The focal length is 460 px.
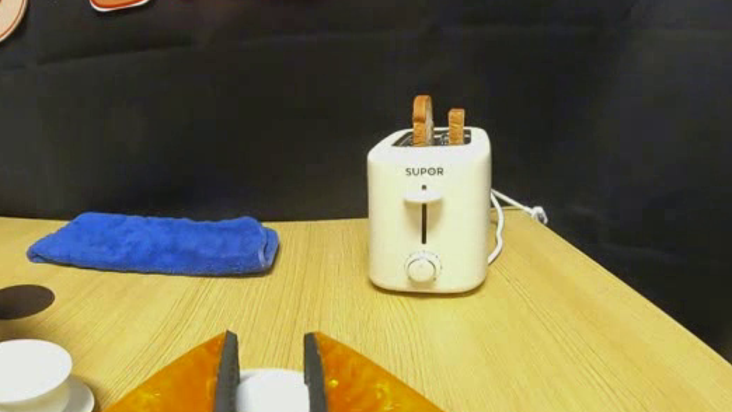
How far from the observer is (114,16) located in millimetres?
508

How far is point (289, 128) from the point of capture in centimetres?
57.3

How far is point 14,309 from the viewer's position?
0.351 meters

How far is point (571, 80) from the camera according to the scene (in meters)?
0.517

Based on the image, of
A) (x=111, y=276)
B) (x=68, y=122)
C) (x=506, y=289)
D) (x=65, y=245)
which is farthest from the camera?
(x=68, y=122)

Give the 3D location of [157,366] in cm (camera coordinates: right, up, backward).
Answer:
(-15.2, -14.9, -30.3)

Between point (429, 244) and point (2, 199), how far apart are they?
2.454 feet

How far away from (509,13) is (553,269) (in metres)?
0.339

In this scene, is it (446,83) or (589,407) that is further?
(446,83)

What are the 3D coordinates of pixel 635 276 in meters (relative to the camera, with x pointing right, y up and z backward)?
(0.426, -0.139, -0.602)

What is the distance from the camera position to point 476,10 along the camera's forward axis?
1.605ft

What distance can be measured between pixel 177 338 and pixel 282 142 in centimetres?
33.2

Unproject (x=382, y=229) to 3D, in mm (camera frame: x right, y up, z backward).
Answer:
(15, -24, -409)

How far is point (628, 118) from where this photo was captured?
0.525 m

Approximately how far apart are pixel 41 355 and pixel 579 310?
1.354 feet

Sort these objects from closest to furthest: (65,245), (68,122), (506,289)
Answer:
1. (506,289)
2. (65,245)
3. (68,122)

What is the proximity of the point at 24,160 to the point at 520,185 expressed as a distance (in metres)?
0.789

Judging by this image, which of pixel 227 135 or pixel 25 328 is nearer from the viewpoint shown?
pixel 25 328

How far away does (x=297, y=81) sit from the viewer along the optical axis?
0.545 metres

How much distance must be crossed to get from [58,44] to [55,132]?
16.5 centimetres

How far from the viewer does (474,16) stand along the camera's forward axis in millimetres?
493

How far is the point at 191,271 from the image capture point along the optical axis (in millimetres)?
473
